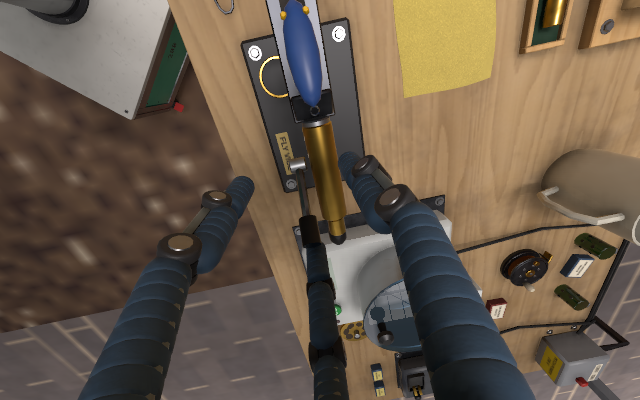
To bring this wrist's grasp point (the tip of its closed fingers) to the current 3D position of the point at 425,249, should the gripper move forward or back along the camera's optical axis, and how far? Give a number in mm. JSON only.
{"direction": "back", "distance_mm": 103}

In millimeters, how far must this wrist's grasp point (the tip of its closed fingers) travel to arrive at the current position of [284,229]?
251

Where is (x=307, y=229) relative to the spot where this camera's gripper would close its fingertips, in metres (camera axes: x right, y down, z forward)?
(0.002, 0.015, 0.007)

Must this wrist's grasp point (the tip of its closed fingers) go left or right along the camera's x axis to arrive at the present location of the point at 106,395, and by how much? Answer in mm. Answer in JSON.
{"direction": "left", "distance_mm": 33}

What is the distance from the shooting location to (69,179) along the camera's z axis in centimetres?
115.7

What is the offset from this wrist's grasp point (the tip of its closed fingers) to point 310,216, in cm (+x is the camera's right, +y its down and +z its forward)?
(0.4, 0.6, 1.2)

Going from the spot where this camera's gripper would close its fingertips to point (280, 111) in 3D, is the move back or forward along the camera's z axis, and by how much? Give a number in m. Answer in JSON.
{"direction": "forward", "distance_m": 0.147}

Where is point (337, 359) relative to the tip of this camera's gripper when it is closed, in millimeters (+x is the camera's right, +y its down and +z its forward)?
(20, 73, -47)

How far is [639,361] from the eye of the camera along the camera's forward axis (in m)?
2.36

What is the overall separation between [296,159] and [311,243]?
0.236ft

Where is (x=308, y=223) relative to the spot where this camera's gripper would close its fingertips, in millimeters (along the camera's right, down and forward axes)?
(3, 11, 9)

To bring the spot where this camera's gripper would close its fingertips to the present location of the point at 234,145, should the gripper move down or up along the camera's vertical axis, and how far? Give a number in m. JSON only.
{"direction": "up", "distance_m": 0.083}

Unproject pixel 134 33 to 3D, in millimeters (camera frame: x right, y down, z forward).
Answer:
(-518, -465, 674)

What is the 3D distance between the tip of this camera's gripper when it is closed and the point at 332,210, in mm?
52

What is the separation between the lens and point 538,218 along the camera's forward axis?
0.44m

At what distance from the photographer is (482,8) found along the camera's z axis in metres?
0.29

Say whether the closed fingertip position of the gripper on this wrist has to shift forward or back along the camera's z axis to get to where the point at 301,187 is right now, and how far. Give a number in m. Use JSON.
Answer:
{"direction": "forward", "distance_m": 0.025}

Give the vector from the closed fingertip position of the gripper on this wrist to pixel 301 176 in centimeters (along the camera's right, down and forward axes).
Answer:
(-0.4, -2.5, 3.0)
